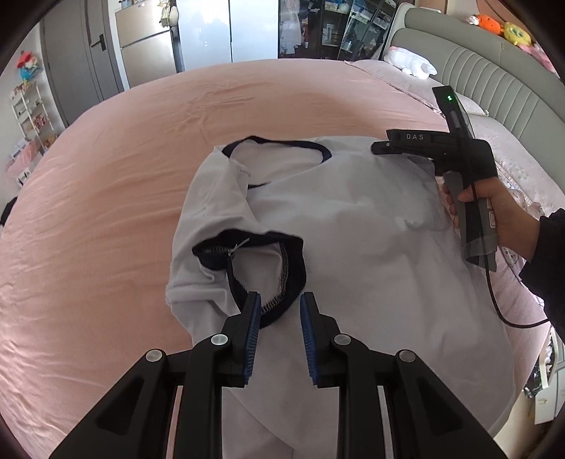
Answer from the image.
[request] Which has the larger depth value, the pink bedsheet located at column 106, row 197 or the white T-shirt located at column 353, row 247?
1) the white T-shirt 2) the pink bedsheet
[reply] 2) the pink bedsheet
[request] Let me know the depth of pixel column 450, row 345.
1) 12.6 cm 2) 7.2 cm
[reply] 1) 12.6 cm
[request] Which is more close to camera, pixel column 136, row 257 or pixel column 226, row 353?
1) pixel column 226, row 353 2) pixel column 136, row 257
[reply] 1) pixel column 226, row 353
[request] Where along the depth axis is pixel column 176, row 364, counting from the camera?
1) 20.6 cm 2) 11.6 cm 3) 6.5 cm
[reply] 3) 6.5 cm
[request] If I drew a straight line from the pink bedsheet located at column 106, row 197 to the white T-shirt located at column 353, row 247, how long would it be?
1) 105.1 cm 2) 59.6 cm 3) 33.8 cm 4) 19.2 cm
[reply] 3) 33.8 cm
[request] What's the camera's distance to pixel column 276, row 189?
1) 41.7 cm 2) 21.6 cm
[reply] 2) 21.6 cm
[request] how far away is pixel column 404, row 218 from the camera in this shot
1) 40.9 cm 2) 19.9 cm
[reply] 2) 19.9 cm
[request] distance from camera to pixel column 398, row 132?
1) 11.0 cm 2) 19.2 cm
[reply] 2) 19.2 cm
